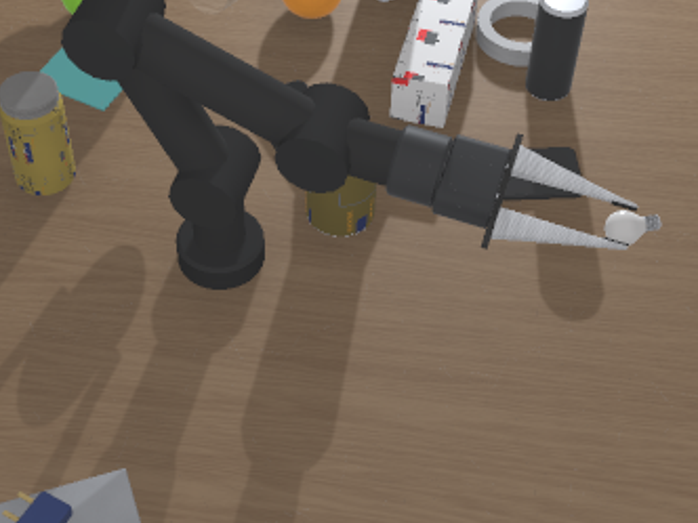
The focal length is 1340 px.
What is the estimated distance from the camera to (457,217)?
1191 mm

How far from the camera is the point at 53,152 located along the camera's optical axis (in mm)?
1391

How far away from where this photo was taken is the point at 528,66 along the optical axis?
5.042 feet

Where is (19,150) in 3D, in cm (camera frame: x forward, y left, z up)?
(138.1, 34.2, 11.6)

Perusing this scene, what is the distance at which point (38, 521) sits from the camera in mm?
1049

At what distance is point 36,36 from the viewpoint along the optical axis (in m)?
1.601

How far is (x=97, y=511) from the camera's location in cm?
107.4

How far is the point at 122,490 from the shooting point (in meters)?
1.086

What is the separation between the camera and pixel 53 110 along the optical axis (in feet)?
4.464

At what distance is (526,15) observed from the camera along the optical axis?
1.643 meters
